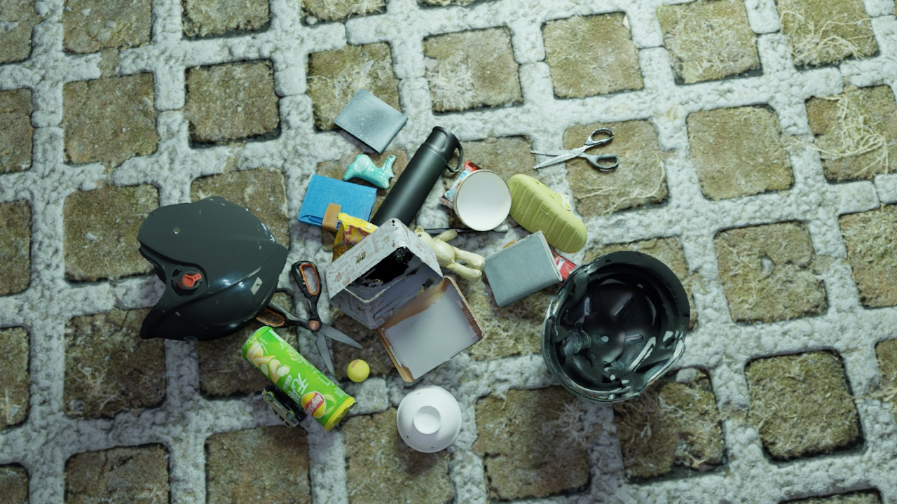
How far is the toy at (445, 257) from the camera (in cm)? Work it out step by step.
Edge pixels: (418, 226), (476, 282)
True size across the line of sight ≈ 15.1 cm
Size in pixels = √((476 − 418)² + (282 − 226)²) = 81 px
Focal length ≈ 640 px
Distance from the camera = focal length × true size ÷ size in pixels = 640 × 15.1 ÷ 81 = 119.3 cm
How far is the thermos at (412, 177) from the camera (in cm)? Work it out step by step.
Edge pixels: (450, 131), (380, 226)
True size across the line of sight ≈ 22.6 cm
Size in pixels = √((450 − 380)² + (226 − 131)²) = 118 px
Distance from the camera = focal length × true size ÷ size in pixels = 640 × 22.6 ÷ 118 = 122.6 cm
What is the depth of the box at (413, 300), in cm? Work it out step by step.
Edge pixels: (357, 243), (445, 362)
True size across the line of sight ≈ 26.4 cm
Size in pixels = √((445 − 357)² + (362 − 243)²) = 148 px
Distance from the camera = focal length × true size ÷ size in pixels = 640 × 26.4 ÷ 148 = 114.2 cm
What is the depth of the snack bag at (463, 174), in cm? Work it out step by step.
Edge pixels: (474, 163), (443, 204)
True size across the line of sight ≈ 10.1 cm
Size in pixels = √((474 − 443)² + (204 − 163)²) = 51 px
Distance from the camera = focal length × true size ÷ size in pixels = 640 × 10.1 ÷ 51 = 126.7 cm
